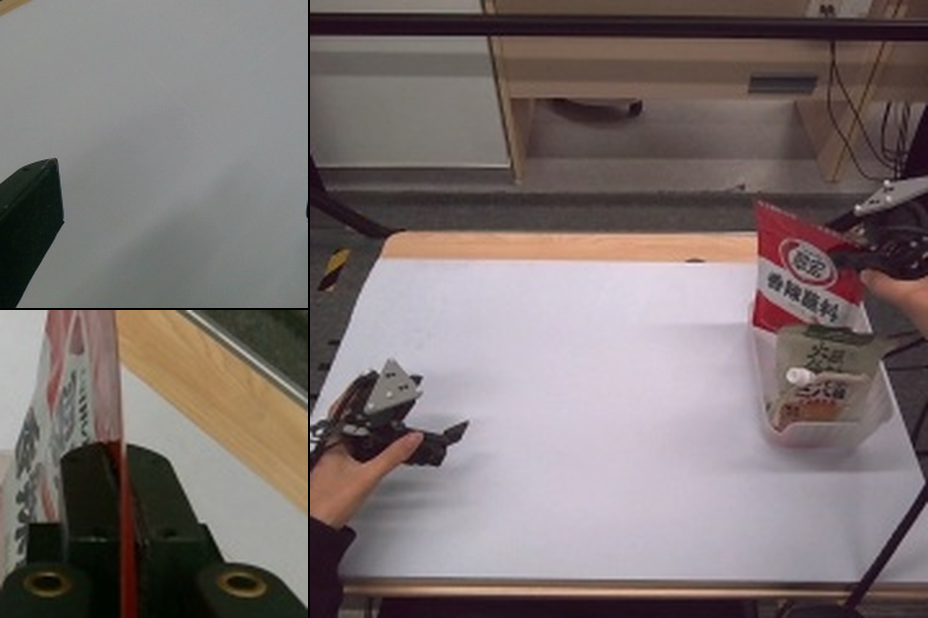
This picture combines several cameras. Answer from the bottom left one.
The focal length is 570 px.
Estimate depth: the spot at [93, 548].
The distance from the camera to the spot at [93, 548] comes out to 3.1 inches.

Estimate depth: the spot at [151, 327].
The distance from the camera to the spot at [151, 327] comes out to 16.9 inches.

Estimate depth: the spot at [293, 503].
The distance from the camera to the spot at [293, 503] comes out to 15.9 inches.

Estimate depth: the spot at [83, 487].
The distance from the camera to the spot at [83, 487] comes out to 3.7 inches.

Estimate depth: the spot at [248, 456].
The distance from the camera to the spot at [248, 456] comes out to 16.0 inches.

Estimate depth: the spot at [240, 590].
The distance from the camera to the spot at [240, 590] comes out to 2.9 inches.

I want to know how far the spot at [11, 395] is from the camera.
The z-distance from the camera to the spot at [11, 395] is 13.4 inches.

